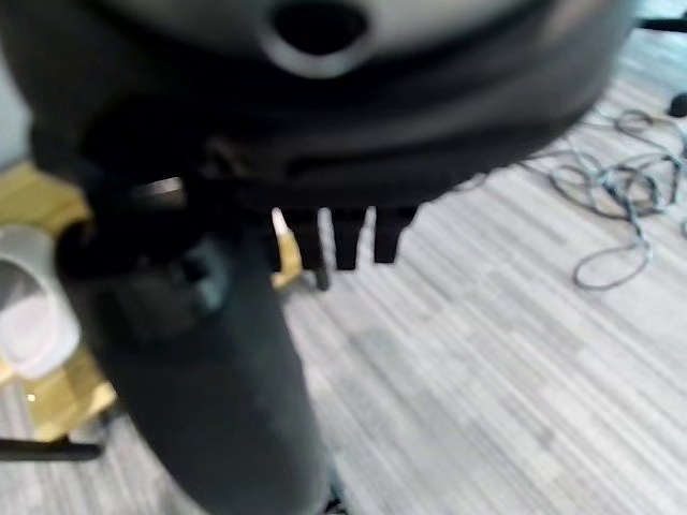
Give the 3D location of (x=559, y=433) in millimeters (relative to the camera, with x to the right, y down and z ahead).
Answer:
(340, 260, 506)

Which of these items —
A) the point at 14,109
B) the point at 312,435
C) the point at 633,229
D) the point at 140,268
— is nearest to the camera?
the point at 140,268

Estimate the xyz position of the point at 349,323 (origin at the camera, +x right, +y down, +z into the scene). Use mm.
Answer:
(13, 106, 621)

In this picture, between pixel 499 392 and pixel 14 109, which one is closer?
pixel 14 109

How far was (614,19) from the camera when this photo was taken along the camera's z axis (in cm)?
5.0

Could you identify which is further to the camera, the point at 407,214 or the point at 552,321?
the point at 552,321

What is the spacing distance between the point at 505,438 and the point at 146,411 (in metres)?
0.582

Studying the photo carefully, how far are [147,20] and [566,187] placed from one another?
0.872m

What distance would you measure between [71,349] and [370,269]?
486 millimetres

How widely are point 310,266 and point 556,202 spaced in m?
0.765

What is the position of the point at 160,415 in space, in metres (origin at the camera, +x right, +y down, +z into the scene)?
(-0.038, 0.031, 0.068)

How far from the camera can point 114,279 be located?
52 mm

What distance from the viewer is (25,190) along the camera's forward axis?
1.433 feet

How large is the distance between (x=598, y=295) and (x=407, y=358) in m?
0.378

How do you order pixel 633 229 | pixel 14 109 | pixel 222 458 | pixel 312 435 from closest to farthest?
pixel 222 458, pixel 312 435, pixel 14 109, pixel 633 229

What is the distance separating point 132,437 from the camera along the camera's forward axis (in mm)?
560

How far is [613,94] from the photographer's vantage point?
0.845 m

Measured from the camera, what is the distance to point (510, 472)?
1.601ft

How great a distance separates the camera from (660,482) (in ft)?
1.521

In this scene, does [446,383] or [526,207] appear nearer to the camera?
[446,383]

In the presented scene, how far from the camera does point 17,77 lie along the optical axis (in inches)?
1.88

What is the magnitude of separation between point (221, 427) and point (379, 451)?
1.699ft

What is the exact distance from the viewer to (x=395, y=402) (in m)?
0.547
